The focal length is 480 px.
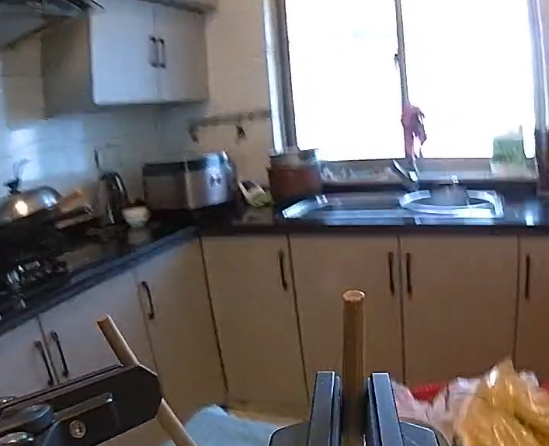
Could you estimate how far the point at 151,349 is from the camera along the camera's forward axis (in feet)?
4.806

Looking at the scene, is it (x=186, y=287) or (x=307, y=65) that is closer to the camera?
(x=186, y=287)

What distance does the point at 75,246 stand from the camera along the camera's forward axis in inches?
62.63

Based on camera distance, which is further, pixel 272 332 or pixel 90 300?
pixel 272 332

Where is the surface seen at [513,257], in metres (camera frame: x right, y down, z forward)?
(0.694, 0.094, 1.264)

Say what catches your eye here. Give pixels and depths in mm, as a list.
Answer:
- wooden chopstick [352, 385]: 108 mm

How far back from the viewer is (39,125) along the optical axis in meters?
1.664

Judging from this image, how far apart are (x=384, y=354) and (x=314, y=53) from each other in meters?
1.347

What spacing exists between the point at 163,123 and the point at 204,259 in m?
0.930

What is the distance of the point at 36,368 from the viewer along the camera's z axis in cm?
104.3

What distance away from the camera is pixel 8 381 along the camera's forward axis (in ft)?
3.146

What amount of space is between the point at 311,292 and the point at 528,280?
0.705m

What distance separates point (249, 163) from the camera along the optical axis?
2184 mm

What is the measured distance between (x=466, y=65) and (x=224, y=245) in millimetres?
1206

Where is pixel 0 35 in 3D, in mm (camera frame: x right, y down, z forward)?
(-928, -629, 1309)

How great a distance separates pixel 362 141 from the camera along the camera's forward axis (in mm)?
2057

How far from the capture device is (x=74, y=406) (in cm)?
12.3

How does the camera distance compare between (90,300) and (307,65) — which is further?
(307,65)
